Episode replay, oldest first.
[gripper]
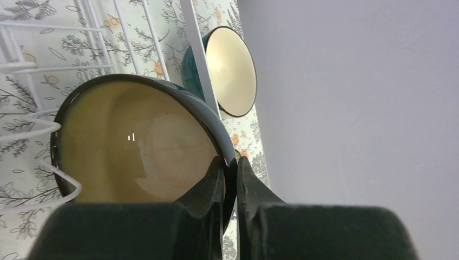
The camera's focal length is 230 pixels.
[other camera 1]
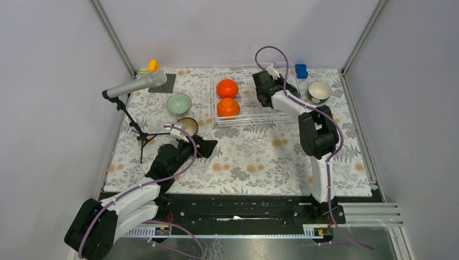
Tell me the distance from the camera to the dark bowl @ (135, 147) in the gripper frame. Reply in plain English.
Somewhere near 171 millimetres.
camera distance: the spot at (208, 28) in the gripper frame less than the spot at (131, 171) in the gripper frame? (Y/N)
N
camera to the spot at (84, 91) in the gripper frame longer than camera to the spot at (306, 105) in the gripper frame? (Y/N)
N
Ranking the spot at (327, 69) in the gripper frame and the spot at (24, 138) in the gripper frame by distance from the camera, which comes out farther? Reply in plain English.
The spot at (327, 69) in the gripper frame is deeper.
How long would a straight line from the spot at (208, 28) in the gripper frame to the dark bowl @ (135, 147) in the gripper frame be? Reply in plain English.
Around 260 millimetres, point to point.
